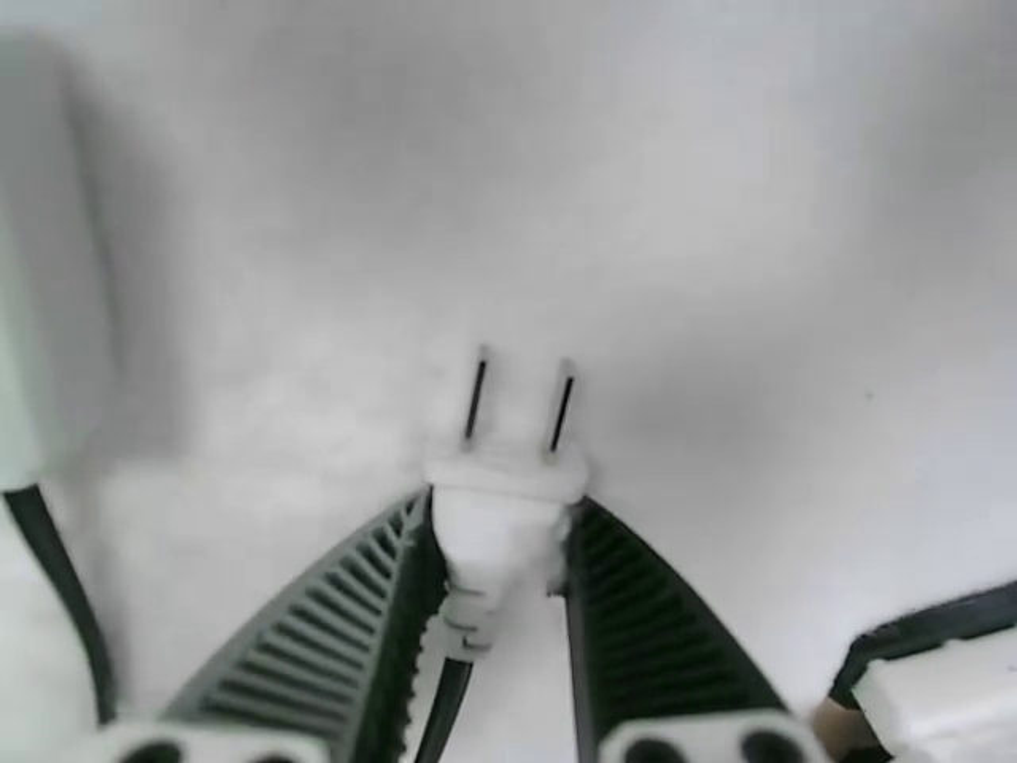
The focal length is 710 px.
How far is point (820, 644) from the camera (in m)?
0.151
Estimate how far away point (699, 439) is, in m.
0.123
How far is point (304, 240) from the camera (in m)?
0.101
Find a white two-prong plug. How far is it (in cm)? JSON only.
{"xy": [502, 491], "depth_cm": 11.2}
